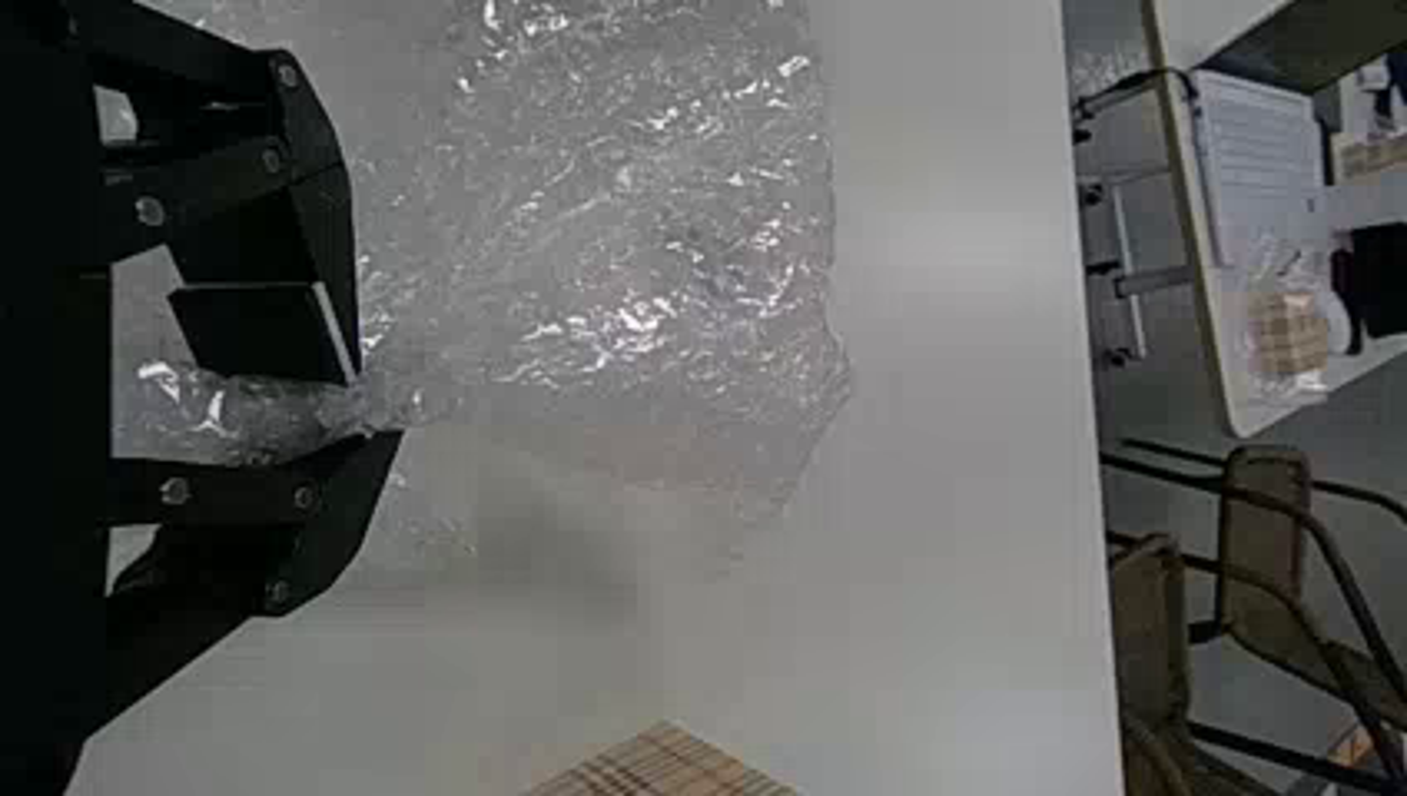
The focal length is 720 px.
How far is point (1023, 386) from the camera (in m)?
0.453
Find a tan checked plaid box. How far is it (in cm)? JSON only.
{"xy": [1285, 320], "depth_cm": 88.8}
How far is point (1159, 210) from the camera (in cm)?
225.3
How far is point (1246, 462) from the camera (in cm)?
151.0
